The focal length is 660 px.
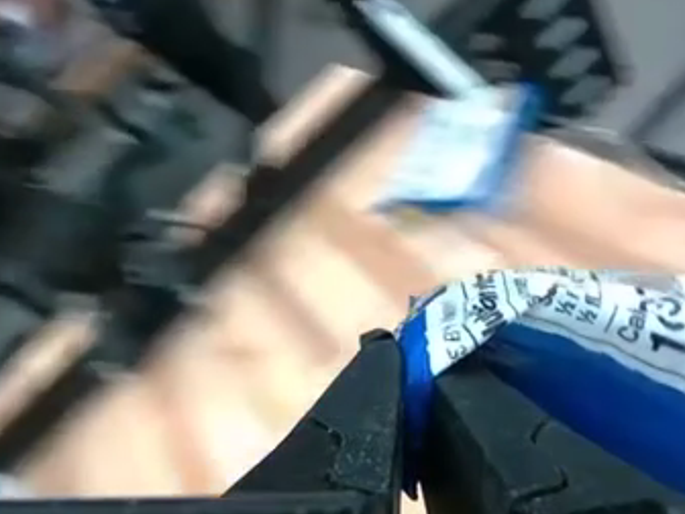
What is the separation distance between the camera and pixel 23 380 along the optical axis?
742 mm

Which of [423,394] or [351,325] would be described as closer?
[423,394]

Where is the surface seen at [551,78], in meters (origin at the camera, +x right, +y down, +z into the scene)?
(0.240, -0.205, 0.754)

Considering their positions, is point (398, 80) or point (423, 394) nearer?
point (423, 394)

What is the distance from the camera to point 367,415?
7.5 cm

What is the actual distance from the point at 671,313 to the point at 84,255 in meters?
0.611

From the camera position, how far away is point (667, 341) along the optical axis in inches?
3.71

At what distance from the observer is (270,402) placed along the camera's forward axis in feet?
1.682

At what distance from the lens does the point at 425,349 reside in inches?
3.70

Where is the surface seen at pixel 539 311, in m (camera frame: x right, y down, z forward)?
(0.028, 0.008, 0.094)

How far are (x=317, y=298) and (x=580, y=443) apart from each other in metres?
0.499

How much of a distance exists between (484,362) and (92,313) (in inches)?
27.16

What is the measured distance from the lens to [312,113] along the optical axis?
772 mm

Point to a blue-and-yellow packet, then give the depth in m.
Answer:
[667,378], 0.094 m

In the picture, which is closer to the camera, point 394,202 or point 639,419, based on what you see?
point 639,419

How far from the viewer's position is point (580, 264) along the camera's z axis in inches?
16.94

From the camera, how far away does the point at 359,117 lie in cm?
70.7

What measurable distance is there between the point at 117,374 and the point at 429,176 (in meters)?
0.365
